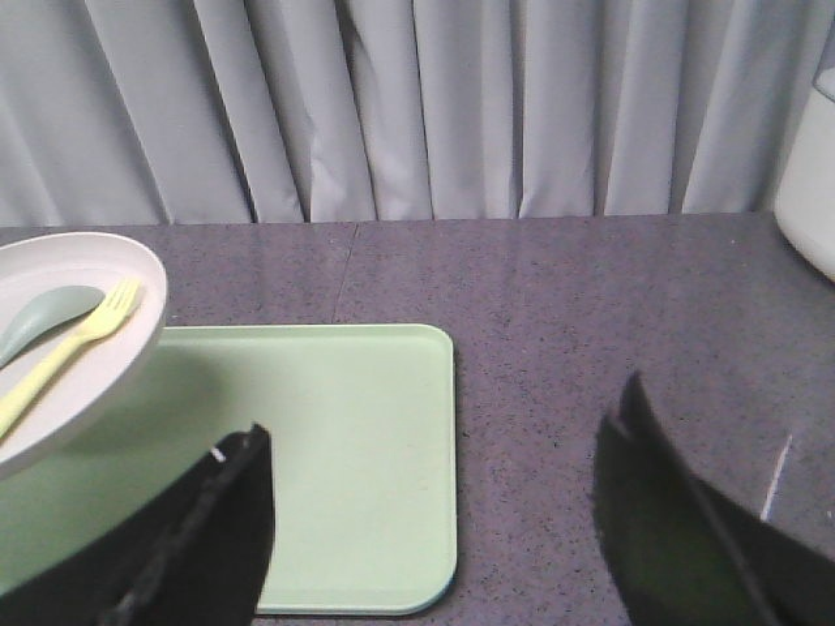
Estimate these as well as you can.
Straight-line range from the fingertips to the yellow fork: 0.381 m.
